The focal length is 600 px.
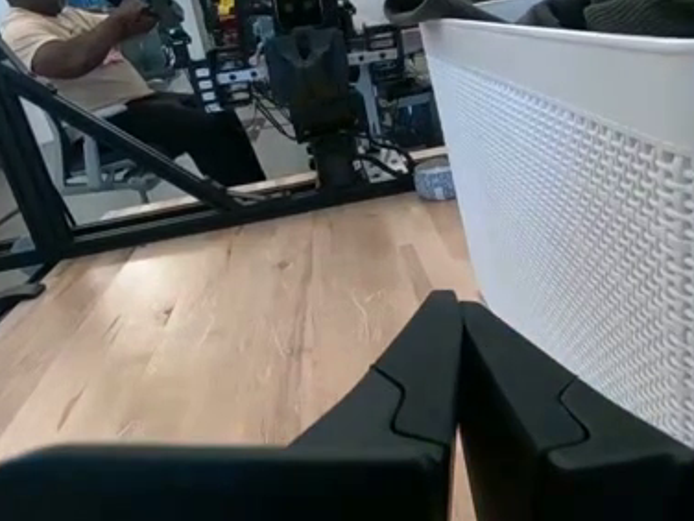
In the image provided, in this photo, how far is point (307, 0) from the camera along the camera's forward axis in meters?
0.556

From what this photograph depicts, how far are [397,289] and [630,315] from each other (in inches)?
13.01

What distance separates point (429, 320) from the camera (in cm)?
9.4

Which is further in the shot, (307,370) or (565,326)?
(307,370)

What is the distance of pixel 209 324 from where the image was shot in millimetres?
536

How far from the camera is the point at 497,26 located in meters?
0.233

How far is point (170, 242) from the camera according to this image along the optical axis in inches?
29.81

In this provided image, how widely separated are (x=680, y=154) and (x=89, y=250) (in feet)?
2.521

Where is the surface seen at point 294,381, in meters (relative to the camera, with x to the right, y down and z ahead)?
(-0.036, 0.084, 0.428)

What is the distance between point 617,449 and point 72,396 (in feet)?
1.586

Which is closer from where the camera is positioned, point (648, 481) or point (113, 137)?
point (648, 481)

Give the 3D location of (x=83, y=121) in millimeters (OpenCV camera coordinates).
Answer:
(-307, -164, 723)

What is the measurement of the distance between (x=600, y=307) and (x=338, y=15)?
44.9cm

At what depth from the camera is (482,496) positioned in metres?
0.083

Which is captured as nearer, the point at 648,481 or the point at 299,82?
the point at 648,481

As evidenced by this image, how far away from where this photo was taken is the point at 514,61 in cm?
22.7

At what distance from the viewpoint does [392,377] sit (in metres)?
0.074
